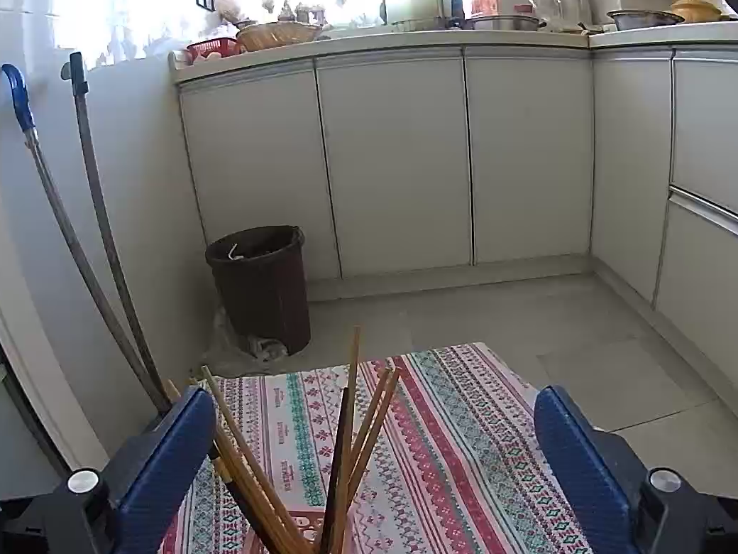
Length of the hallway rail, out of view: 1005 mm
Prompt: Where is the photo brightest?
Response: Along the top, towards the left

Prompt: Find the true width of the dark bin @ x=263, y=287. Use centimeters. A rough figure will do.
Response: approximately 23 cm

Prompt: Depth reading at the patterned tablecloth @ x=448, y=535, in centimeters? A rough figure will do.
Response: approximately 36 cm

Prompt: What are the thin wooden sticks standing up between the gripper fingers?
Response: They look like chopsticks.

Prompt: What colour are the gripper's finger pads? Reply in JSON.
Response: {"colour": "blue"}

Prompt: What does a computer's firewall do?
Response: Filters network traffic

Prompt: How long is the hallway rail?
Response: The hallway rail is 1005 mm long.

